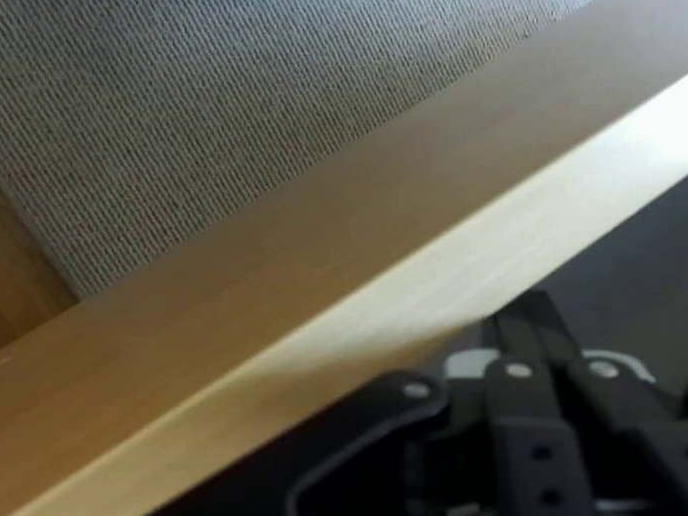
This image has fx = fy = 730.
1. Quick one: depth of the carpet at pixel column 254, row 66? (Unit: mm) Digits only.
820
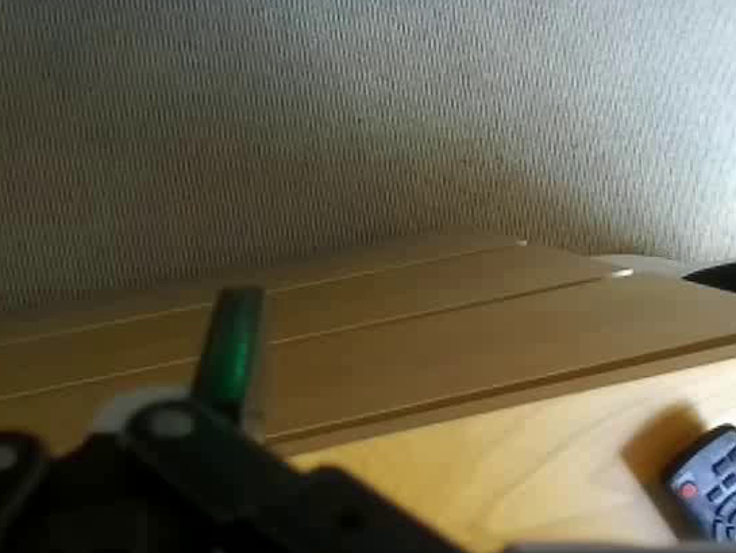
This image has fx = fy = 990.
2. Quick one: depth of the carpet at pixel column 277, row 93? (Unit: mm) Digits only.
1207
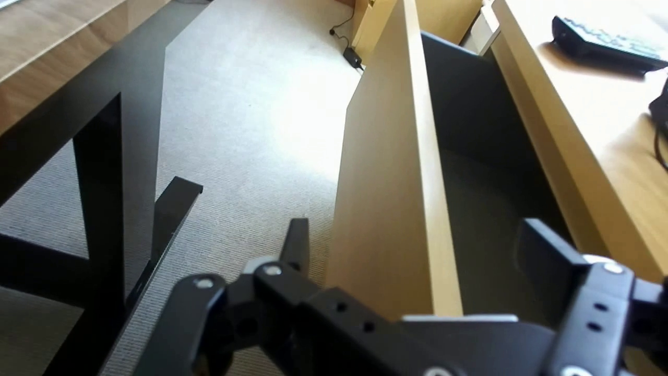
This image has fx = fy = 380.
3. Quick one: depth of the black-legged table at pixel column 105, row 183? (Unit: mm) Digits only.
432
